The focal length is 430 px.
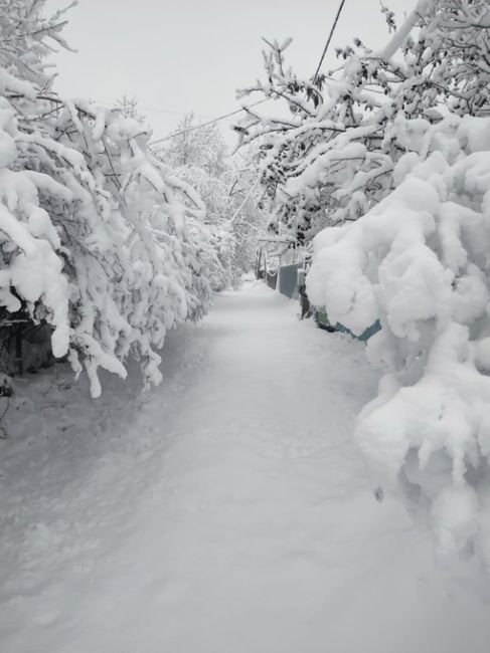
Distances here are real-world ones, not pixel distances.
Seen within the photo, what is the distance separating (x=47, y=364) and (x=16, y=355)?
85 centimetres

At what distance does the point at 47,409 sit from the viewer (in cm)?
647

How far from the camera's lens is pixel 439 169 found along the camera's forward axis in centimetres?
205

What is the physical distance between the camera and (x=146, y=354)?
5.31 m

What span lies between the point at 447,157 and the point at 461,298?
92cm

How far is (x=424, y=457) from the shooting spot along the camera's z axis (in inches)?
58.7

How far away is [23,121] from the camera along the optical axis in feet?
11.7

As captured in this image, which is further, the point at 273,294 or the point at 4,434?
the point at 273,294

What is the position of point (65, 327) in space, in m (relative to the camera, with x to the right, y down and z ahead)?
(-1.10, 0.00, 2.63)

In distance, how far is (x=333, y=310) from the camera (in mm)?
1802

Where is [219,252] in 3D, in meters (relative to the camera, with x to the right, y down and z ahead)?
(-1.00, -2.93, 16.97)

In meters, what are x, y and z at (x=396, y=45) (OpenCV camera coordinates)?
(2.00, -3.70, 5.63)

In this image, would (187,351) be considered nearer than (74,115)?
No

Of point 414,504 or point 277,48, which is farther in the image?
point 277,48

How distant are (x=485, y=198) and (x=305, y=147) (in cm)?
384

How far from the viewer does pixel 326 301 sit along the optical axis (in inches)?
71.5

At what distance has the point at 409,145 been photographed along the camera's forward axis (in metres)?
3.19

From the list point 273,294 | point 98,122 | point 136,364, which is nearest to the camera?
point 98,122

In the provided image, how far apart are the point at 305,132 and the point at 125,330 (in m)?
2.86

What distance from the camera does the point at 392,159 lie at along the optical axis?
449 centimetres

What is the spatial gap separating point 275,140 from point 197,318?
7.19 meters

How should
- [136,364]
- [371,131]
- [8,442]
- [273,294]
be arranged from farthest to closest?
[273,294]
[136,364]
[8,442]
[371,131]

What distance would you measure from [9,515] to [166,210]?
347 cm
